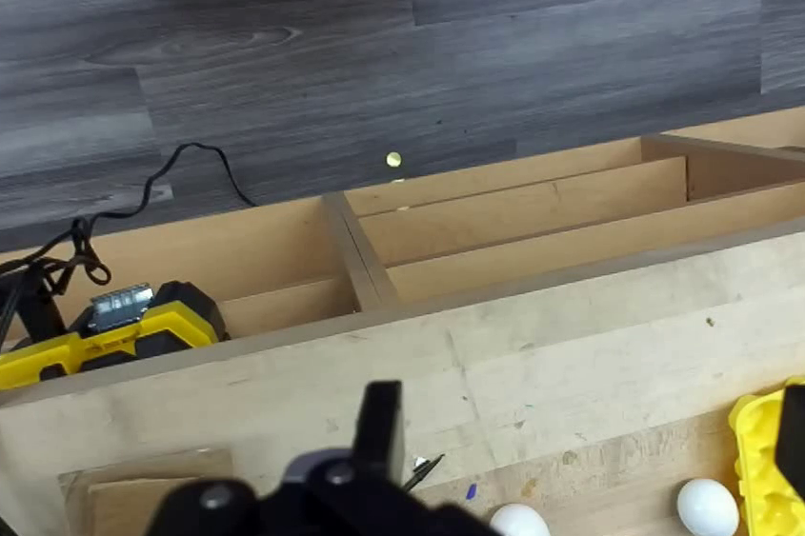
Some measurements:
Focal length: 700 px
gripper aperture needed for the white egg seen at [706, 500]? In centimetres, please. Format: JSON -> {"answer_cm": 5.7}
